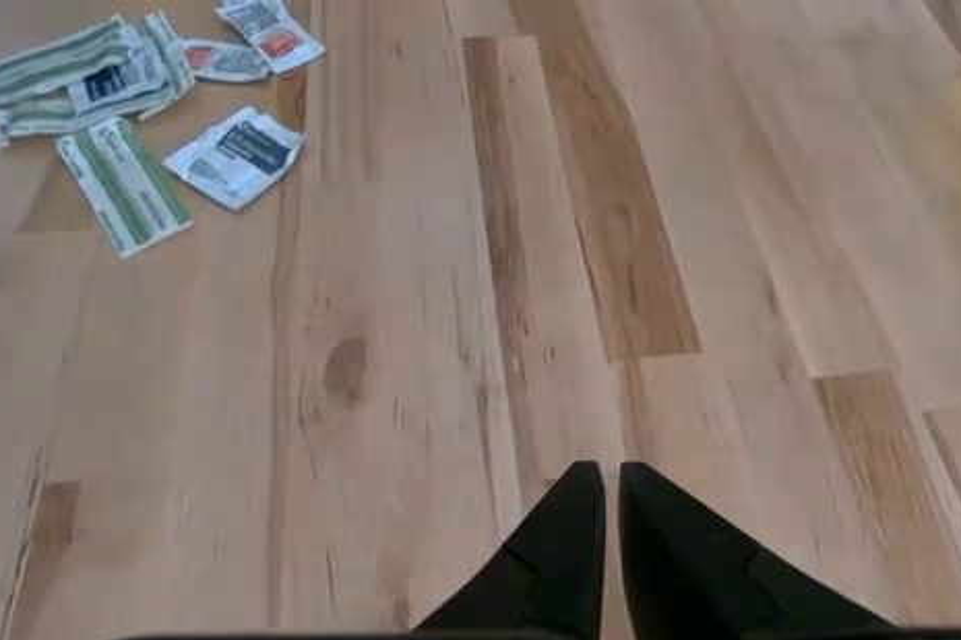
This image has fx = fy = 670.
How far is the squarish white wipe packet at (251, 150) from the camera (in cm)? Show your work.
True span ≈ 5.4 cm
Opposite edges: (197, 187), (284, 128)
Span in pixels = √((284 - 197)² + (187 - 128)²) = 105 px
Distance from the camera = focal length × true span / span in pixels = 670 × 5.4 / 105 = 34.5 cm
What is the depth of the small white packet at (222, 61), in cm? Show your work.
True span ≈ 4.8 cm
Opposite edges: (185, 56), (269, 68)
Span in pixels = √((269 - 185)² + (68 - 56)²) = 85 px
Distance from the camera = focal length × true span / span in pixels = 670 × 4.8 / 85 = 37.8 cm
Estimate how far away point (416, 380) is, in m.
0.278
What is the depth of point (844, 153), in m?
0.365
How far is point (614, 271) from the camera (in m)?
0.314
